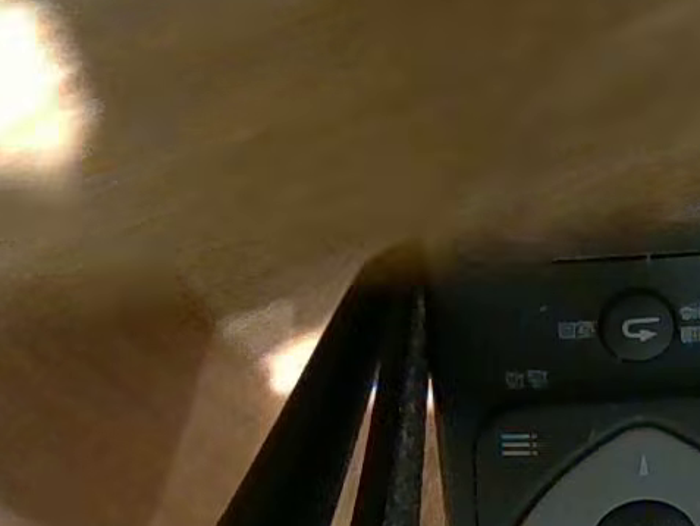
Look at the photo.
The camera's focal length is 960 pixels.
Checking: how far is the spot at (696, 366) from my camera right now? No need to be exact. 10 cm
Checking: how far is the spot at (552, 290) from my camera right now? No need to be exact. 11 cm
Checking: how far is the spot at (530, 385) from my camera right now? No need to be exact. 11 cm
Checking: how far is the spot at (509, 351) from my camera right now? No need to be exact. 11 cm
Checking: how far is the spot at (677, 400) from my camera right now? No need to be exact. 10 cm
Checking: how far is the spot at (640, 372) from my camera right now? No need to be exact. 11 cm
